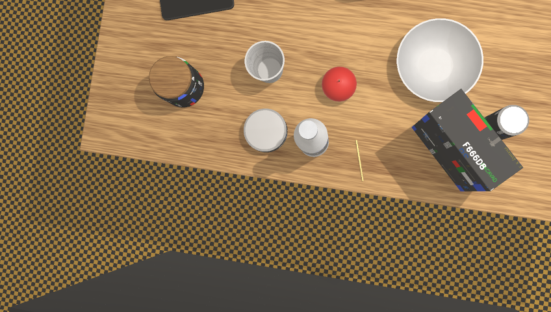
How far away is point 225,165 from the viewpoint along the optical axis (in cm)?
118.7

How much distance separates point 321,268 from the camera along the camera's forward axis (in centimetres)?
202.1

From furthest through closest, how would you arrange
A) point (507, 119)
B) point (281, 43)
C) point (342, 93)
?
point (281, 43), point (342, 93), point (507, 119)

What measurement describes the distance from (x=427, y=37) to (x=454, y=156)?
0.939 ft

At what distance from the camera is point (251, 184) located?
206.5 centimetres

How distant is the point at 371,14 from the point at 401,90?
0.541 feet

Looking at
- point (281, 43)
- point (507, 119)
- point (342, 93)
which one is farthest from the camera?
point (281, 43)

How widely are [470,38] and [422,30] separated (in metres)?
0.09

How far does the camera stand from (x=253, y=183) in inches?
81.26

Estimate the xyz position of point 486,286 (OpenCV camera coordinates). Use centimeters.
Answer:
(70.7, 43.6, 196.1)

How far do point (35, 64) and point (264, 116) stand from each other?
4.501ft

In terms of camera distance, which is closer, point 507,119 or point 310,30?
point 507,119

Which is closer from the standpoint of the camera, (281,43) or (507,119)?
(507,119)

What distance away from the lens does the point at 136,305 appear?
1.21 metres

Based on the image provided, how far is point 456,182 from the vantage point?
1111 mm

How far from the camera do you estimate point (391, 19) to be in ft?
3.84

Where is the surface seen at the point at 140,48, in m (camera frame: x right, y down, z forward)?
(-0.282, -0.224, 1.221)

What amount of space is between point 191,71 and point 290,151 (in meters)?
0.25

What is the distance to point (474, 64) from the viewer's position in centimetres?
111.9

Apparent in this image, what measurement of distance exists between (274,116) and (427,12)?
14.54 inches

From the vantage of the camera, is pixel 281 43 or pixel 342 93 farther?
pixel 281 43

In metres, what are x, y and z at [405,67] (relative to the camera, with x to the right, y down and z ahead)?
(0.254, -0.173, 1.141)

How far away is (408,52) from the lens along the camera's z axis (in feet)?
3.75
